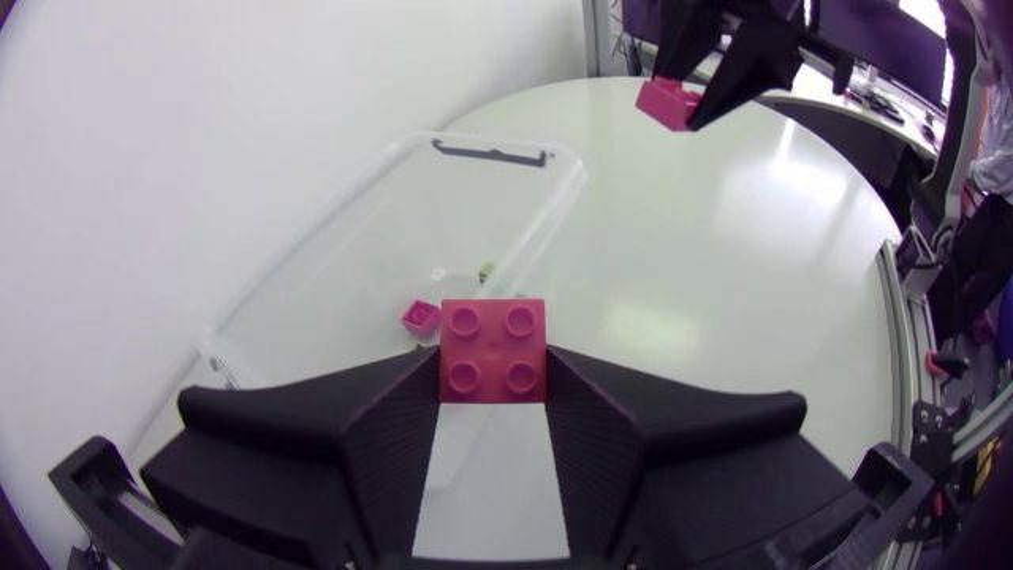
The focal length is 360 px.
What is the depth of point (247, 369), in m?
0.21
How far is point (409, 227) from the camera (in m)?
0.37
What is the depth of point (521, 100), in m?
0.80
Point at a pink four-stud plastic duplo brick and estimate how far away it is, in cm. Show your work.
Position in the image: (493, 349)
Edges: (492, 300), (492, 402)
Size in pixels = 402 - 300 = 102 px
Actual size ~ 3.0 cm
Depth = focal length * actual size / size in pixels = 360 * 3.0 / 102 = 10.6 cm
